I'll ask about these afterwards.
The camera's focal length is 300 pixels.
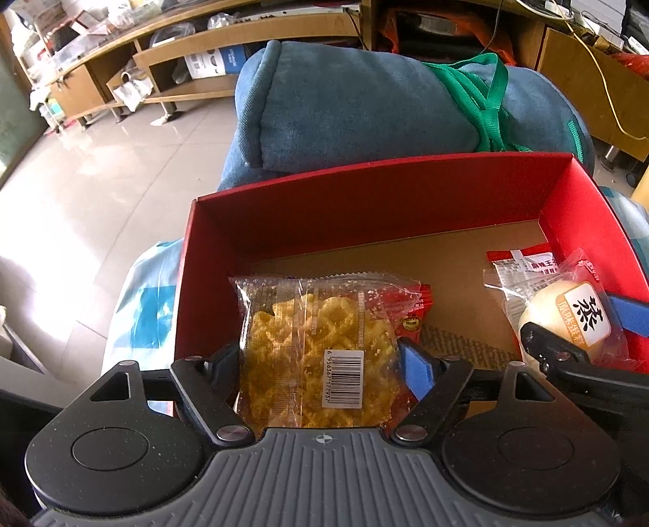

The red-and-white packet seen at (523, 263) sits 18.6 cm from the camera.
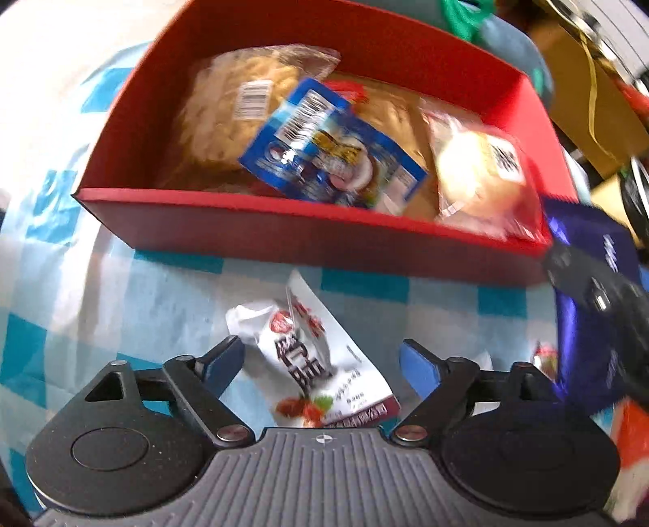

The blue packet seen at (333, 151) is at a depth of 14.2 cm.
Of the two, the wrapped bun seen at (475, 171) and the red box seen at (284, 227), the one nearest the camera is the red box.
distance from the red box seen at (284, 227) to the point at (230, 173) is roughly 5.4 cm
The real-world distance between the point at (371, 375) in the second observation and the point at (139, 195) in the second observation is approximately 12.4 cm.
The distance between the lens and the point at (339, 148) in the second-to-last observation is 18.3 cm.
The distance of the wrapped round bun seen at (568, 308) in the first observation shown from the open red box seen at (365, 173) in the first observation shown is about 14.2 cm.
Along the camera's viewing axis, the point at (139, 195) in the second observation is 9.4 cm out.
